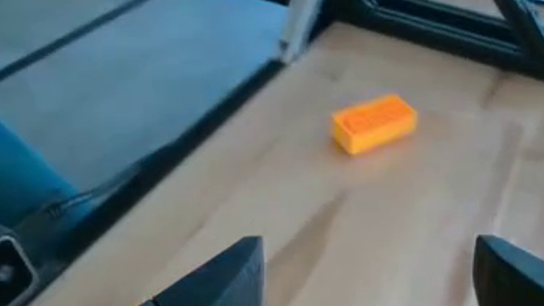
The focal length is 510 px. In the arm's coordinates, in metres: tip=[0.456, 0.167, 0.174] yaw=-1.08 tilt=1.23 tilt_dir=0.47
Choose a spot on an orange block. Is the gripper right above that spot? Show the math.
Orange block: at (375, 123)
Going straight down, the gripper lands: below the picture
Gap right in the picture ≈ 0.035 m
Gap up in the picture ≈ 0.258 m
Picture right, in the arm's axes = (cos(yaw), sin(yaw)) = (cos(-1.08), sin(-1.08)) = (0.471, -0.882)
Picture up, in the arm's axes = (-sin(yaw), cos(yaw)) = (0.882, 0.471)
Move = gap right × picture right + gap up × picture up = 0.035 × (0.471, -0.882) + 0.258 × (0.882, 0.471) = (0.244, 0.091) m
Goal = tip + move = (0.456, 0.167) + (0.244, 0.091) = (0.700, 0.258) m
Distance to move = √(0.244² + 0.091²) = 0.260 m
Lined up (within 0.02 m)? 0.260 ≥ 0.02, so no
